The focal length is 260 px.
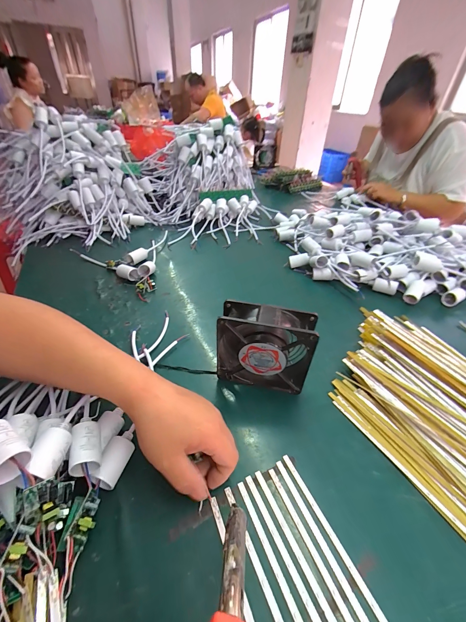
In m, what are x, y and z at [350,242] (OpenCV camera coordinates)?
(0.298, -0.174, 0.665)

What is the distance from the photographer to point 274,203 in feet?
3.84

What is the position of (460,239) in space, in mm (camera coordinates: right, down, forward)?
(524, -164, 607)

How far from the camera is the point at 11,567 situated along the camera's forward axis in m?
0.19

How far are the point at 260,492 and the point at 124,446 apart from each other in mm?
154

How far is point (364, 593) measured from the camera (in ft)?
0.72

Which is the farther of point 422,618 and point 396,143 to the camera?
point 396,143

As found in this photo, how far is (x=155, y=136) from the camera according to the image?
120.6cm

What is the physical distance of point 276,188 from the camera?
1160 millimetres

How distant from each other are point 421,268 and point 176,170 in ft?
2.52

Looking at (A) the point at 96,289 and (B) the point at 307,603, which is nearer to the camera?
(B) the point at 307,603

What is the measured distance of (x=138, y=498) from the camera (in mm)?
268

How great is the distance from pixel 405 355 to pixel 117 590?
1.384ft

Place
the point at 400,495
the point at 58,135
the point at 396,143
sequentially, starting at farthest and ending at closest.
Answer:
the point at 396,143, the point at 58,135, the point at 400,495

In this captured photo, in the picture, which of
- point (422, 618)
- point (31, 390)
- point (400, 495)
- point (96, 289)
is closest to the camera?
point (422, 618)

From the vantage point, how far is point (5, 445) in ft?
0.66

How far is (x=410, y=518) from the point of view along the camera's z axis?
261 millimetres

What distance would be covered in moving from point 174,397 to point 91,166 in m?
0.79

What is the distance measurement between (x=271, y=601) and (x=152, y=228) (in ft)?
2.68

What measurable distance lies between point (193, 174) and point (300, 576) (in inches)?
35.78

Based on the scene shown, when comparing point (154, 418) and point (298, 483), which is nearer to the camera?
point (154, 418)

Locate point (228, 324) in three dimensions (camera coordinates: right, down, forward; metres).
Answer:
(-0.006, 0.016, 0.311)

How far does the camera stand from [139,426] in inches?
9.54
